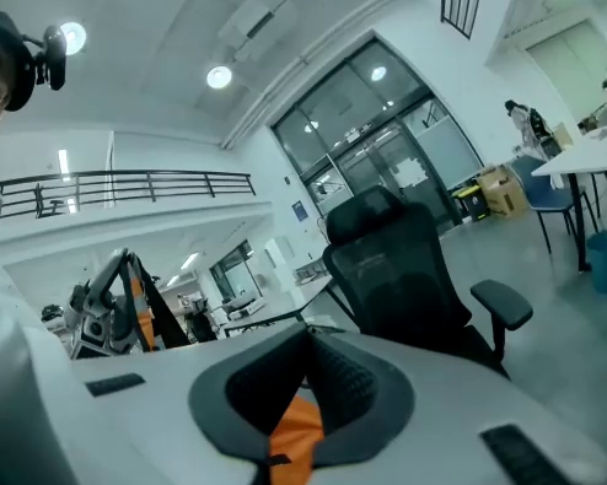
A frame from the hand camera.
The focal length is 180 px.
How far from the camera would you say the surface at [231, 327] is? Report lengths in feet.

About 5.3 feet

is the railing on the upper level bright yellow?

no, it's black

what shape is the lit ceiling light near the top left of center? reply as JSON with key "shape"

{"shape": "round"}

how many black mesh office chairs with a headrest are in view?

just one

